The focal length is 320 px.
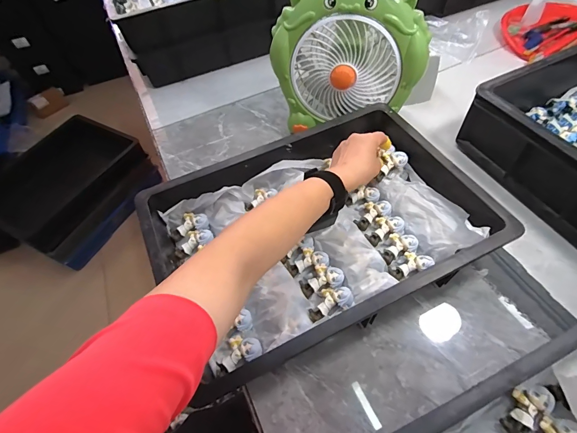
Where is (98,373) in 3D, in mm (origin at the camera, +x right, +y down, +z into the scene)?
(-126, 105, 213)

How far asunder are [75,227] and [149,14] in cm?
138.7

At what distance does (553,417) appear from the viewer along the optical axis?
344mm

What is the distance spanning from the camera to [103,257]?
1.744 m

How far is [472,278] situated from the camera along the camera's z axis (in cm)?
47.0

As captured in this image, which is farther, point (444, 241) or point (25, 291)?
point (25, 291)

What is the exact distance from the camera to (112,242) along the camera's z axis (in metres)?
1.759

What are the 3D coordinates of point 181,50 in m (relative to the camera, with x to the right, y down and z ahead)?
(-0.262, -0.405, 0.782)

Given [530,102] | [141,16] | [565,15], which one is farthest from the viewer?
[565,15]

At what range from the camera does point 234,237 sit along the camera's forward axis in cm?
31.9

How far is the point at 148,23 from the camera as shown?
71.7 cm

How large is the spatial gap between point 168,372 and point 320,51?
1.685 ft

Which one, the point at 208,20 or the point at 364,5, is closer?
the point at 364,5

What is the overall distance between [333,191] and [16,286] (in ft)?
6.051

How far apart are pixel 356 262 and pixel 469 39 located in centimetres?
70.0

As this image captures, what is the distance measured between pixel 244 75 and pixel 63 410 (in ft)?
2.653

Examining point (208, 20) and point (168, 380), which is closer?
point (168, 380)

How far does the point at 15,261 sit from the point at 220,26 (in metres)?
1.614

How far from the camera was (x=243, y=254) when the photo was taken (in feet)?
1.021

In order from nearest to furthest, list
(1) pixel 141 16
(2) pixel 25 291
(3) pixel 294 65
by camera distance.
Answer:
(3) pixel 294 65 < (1) pixel 141 16 < (2) pixel 25 291

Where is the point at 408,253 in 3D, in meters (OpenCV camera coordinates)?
(0.175, 0.054, 0.469)

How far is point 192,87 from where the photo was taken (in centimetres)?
86.1

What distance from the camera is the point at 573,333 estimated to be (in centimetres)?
33.0
